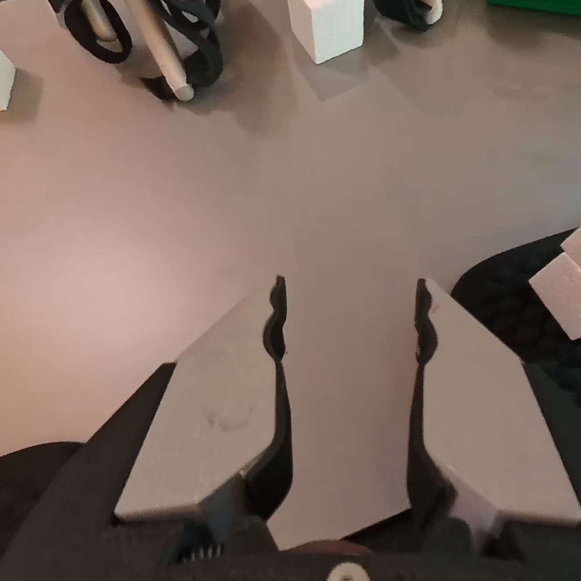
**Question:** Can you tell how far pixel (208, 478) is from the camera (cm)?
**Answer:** 6.8 cm.

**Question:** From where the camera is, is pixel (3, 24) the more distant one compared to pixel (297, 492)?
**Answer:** Yep.

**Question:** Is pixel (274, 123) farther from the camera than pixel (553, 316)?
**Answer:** Yep.

